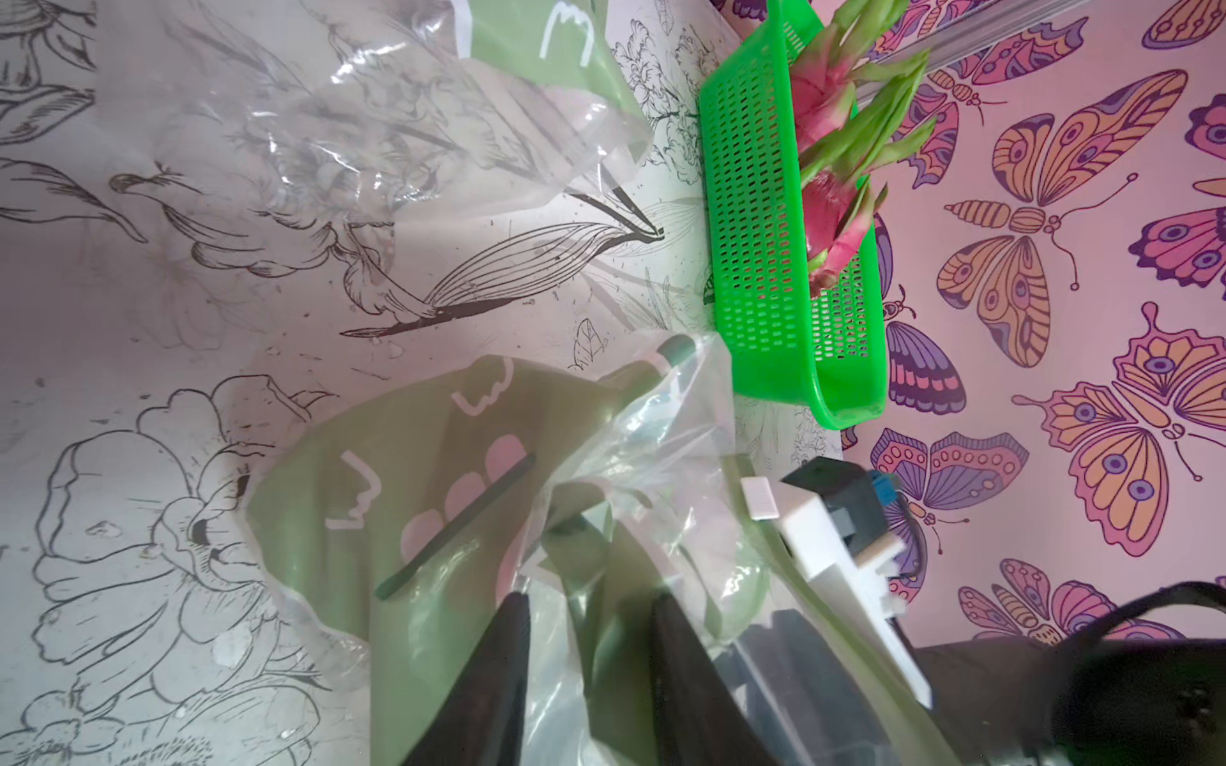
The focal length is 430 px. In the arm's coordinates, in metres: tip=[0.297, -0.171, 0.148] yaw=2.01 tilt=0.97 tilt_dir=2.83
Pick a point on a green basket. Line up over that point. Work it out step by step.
Green basket: pixel (806, 349)
Going straight down, the gripper lands at: (593, 617)
Gap right in the picture ~ 0.269 m
Gap up in the picture ~ 0.109 m
Picture right, in the arm's axes = (cos(yaw), sin(yaw)) = (cos(2.01), sin(2.01)) = (-0.425, 0.905)
Picture up, in the arm's axes = (-sin(yaw), cos(yaw)) = (-0.905, -0.425)
Move = gap right * picture right + gap up * picture up = 0.269 * (-0.425, 0.905) + 0.109 * (-0.905, -0.425) = (-0.213, 0.197) m
New position = tip + move = (0.297, -0.171) + (-0.213, 0.197) = (0.084, 0.026) m
Distance to move = sqrt((-0.213)**2 + 0.197**2) = 0.290 m
Lined up to begin with (within 0.02 m)? 0.290 >= 0.02, so no
